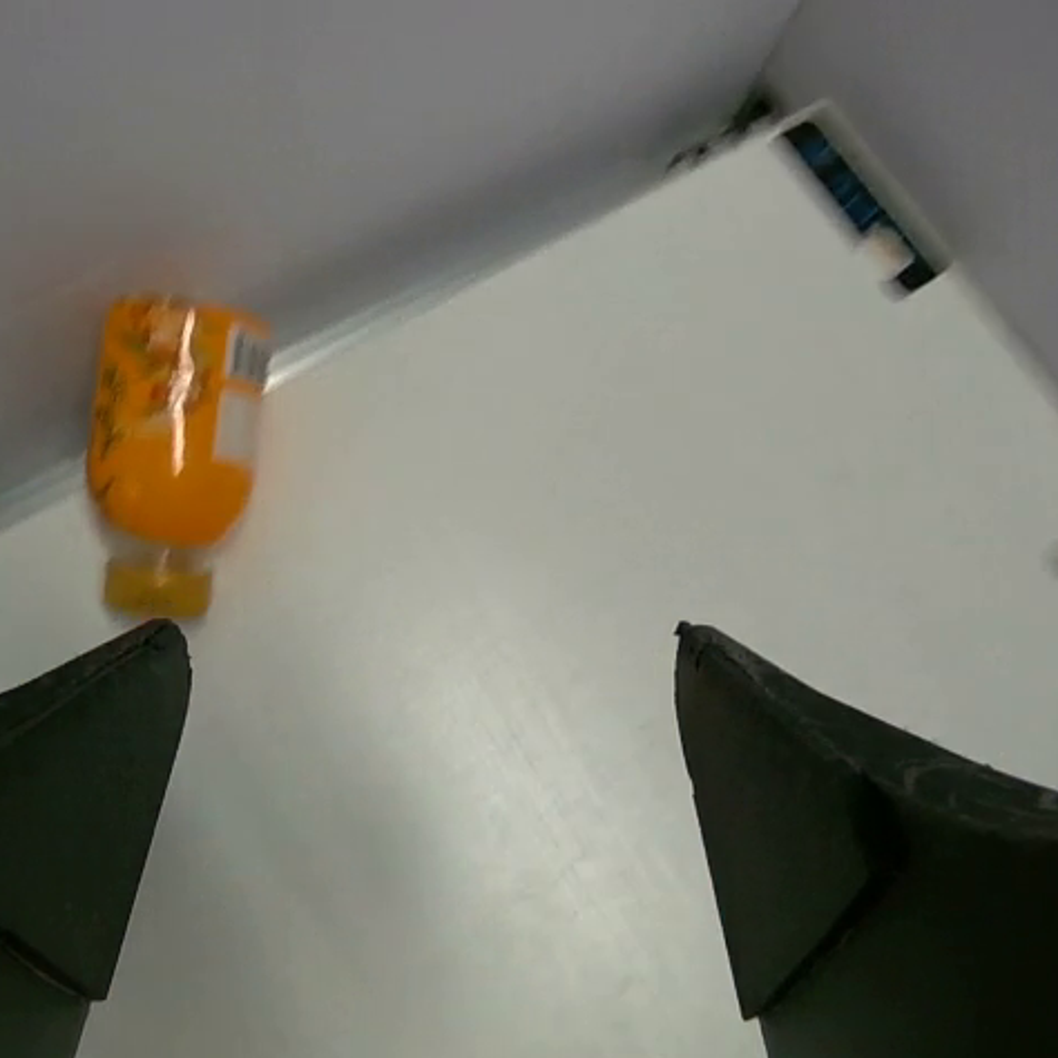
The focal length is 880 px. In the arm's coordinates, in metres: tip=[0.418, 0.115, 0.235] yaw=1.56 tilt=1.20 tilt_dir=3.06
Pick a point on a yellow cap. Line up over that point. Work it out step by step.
Yellow cap: pixel (150, 590)
Spot straight below the gripper: (354, 745)
Gap right in the image ~ -0.081 m
Gap up in the image ~ 0.053 m
Image right, in the arm's axes = (cos(yaw), sin(yaw)) = (cos(1.56), sin(1.56)) = (0.011, 1.000)
Image up, in the arm's axes = (-sin(yaw), cos(yaw)) = (-1.000, 0.011)
Move = gap right * image right + gap up * image up = -0.081 * (0.011, 1.000) + 0.053 * (-1.000, 0.011) = (-0.054, -0.080) m
Goal = tip + move = (0.418, 0.115) + (-0.054, -0.080) = (0.364, 0.035) m
Length of the move = sqrt((-0.054)**2 + (-0.080)**2) = 0.097 m
Lined up before moving (within 0.02 m)? 0.097 >= 0.02, so no
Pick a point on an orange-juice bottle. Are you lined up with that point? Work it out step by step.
Orange-juice bottle: pixel (179, 362)
Spot straight below the gripper: (354, 745)
Gap right in the image ~ -0.072 m
Gap up in the image ~ 0.129 m
Image right, in the arm's axes = (cos(yaw), sin(yaw)) = (cos(1.56), sin(1.56)) = (0.011, 1.000)
Image up, in the arm's axes = (-sin(yaw), cos(yaw)) = (-1.000, 0.011)
Move = gap right * image right + gap up * image up = -0.072 * (0.011, 1.000) + 0.129 * (-1.000, 0.011) = (-0.130, -0.071) m
Goal = tip + move = (0.418, 0.115) + (-0.130, -0.071) = (0.288, 0.044) m
Length of the move = sqrt((-0.130)**2 + (-0.071)**2) = 0.148 m
Lined up (within 0.02 m)? 0.148 >= 0.02, so no
